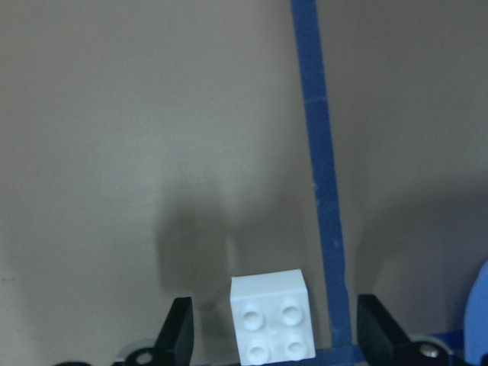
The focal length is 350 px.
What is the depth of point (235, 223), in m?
0.16
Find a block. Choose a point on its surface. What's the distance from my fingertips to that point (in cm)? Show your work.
Where the fingertips would meet: at (273, 311), depth ≈ 16.0 cm
Block: at (270, 306), depth ≈ 14.7 cm
Ahead = object depth - fingertip depth = 14.7 - 16.0 = -1.3 cm
Right of the fingertips ≈ -0.2 cm
Down from the fingertips ≈ -0.6 cm
Distance = √(ahead² + right² + down²) = √((-1.3)² + (-0.2)² + (-0.6)²) = 1.4 cm
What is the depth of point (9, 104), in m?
0.15
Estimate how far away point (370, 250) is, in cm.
16.1
